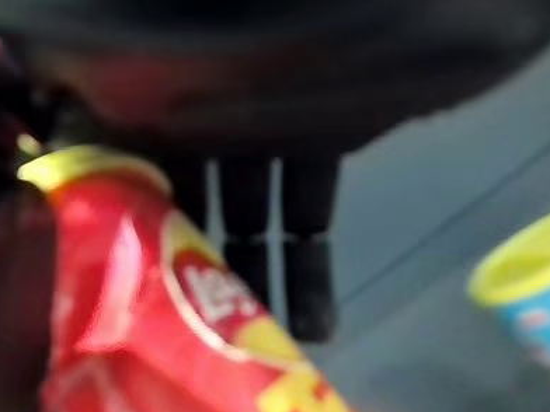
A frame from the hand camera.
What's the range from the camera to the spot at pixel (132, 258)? 6.9 centimetres
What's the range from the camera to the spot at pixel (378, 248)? 41.2 centimetres
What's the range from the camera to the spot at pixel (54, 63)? 5.1 centimetres
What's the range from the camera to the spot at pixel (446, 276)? 39.6 centimetres
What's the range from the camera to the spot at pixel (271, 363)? 7.2 centimetres
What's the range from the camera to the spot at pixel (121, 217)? 7.2 centimetres
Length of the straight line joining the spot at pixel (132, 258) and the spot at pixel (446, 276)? 37.8 centimetres
